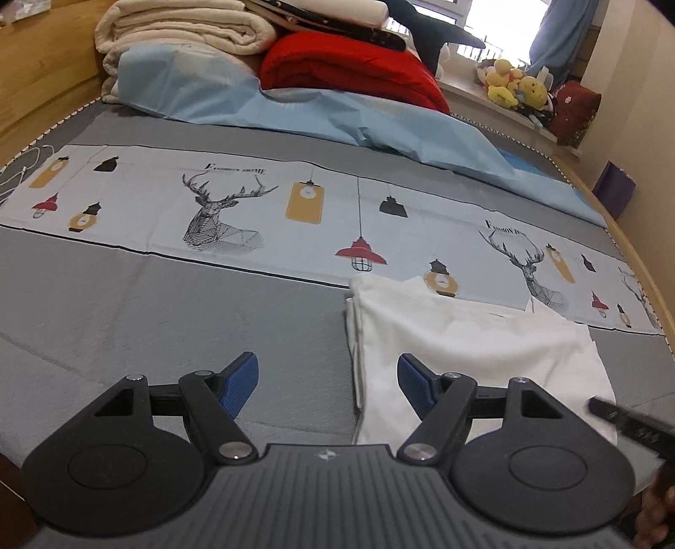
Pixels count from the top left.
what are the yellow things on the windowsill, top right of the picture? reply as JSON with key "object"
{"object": "plush toys"}

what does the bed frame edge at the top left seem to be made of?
Wood, by the look of it

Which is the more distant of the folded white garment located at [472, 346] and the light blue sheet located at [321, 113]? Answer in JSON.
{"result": "light blue sheet"}

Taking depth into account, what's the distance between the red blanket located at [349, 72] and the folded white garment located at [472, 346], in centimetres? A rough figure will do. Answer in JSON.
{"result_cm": 74}

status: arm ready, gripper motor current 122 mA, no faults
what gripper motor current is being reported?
The gripper motor current is reported as 122 mA.

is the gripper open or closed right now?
The gripper is open, with its two blue-padded fingers well apart.

